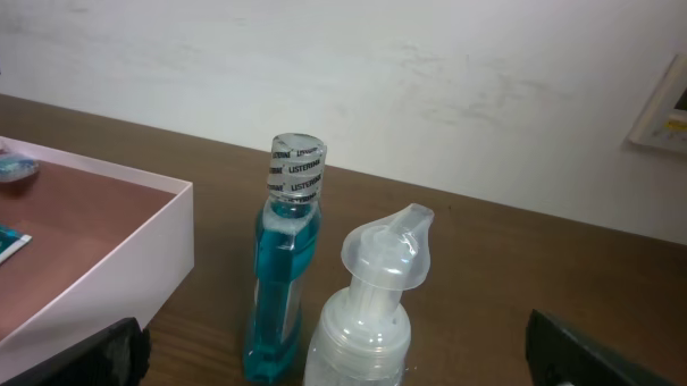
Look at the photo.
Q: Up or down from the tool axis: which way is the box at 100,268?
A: Down.
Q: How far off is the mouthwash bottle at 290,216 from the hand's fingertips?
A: Around 11.9 cm.
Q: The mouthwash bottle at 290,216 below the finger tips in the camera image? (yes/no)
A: No.
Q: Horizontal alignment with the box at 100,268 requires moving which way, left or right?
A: Left.
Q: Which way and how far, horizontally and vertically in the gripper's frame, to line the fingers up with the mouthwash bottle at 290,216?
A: 1.8 cm left, 2.3 cm down.
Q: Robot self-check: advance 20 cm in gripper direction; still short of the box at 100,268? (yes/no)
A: No.
